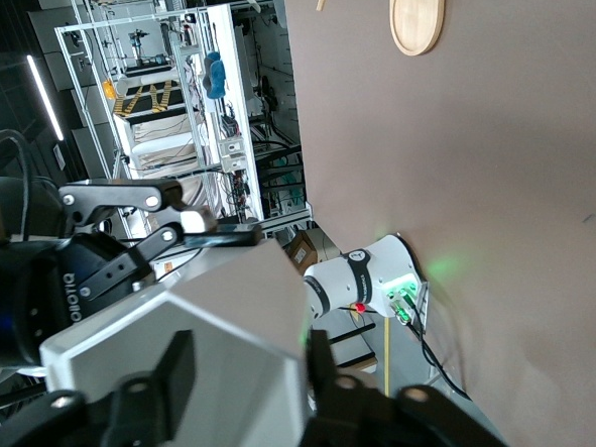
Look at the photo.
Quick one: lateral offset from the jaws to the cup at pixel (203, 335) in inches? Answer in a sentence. It comes to 0.7 in to the left.
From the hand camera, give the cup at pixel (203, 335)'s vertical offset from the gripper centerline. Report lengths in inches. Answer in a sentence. It's 0.3 in up.
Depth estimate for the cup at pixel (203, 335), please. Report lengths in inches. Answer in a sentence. It's roughly 6.3 in from the lens.
